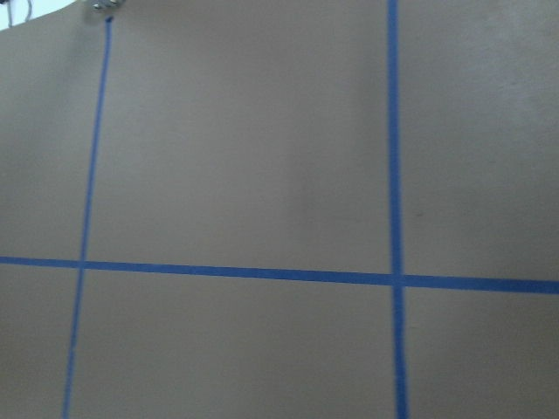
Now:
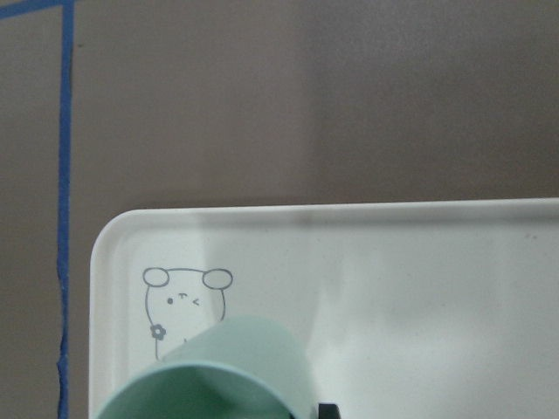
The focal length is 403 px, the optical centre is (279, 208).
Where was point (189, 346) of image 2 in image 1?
out of view
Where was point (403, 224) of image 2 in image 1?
out of view
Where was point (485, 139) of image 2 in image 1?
out of view
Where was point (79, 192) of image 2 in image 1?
out of view
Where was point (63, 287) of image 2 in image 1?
out of view
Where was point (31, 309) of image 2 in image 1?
out of view
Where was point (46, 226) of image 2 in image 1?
out of view
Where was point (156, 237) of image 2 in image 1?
out of view
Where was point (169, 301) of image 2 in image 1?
out of view
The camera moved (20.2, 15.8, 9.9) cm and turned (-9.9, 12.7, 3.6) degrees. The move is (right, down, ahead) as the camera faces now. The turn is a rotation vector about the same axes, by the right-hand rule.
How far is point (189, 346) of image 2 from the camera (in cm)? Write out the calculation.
Same point in image 1: out of view, so can't triangulate
Estimated depth ≈ 20.7 cm
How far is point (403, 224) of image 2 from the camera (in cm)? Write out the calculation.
Same point in image 1: out of view, so can't triangulate
Estimated depth ≈ 20.0 cm
